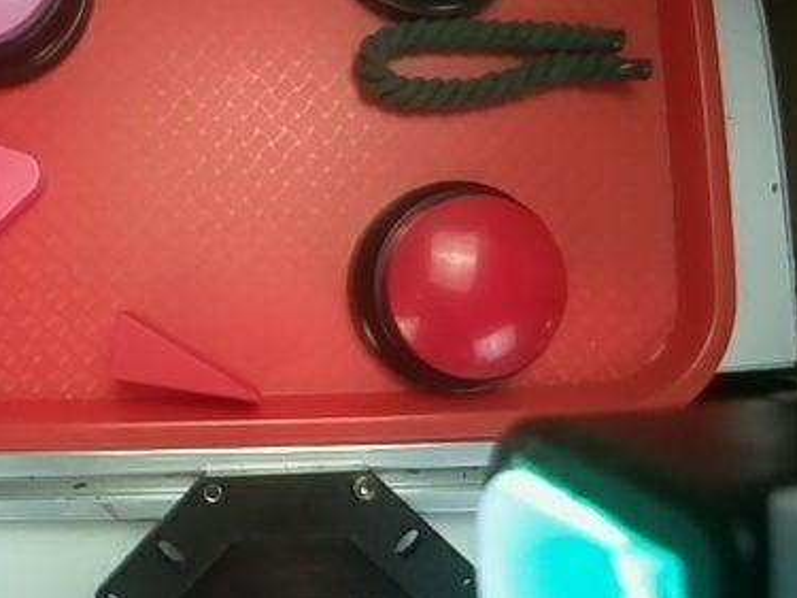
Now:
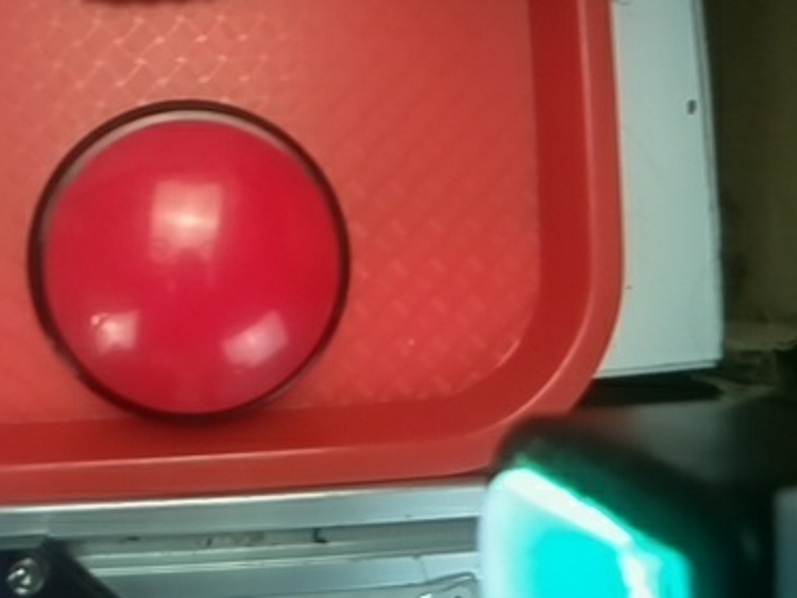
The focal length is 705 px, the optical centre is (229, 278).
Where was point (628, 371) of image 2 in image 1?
[737, 368]
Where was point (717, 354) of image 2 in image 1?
[795, 357]
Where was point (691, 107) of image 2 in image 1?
[774, 188]
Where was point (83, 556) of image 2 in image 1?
[384, 481]
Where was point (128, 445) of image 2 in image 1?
[414, 407]
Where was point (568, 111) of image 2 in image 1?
[697, 192]
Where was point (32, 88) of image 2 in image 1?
[350, 170]
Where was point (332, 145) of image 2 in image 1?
[542, 211]
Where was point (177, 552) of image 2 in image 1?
[445, 480]
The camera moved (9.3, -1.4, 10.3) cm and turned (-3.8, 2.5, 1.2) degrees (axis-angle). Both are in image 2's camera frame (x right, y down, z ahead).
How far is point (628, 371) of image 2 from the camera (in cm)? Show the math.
In image 1: (737, 368)
Lens distortion: too large to triangulate
Estimated depth ≈ 21.5 cm
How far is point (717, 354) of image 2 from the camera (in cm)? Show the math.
In image 1: (795, 357)
Lens distortion: too large to triangulate
Estimated depth ≈ 21.7 cm
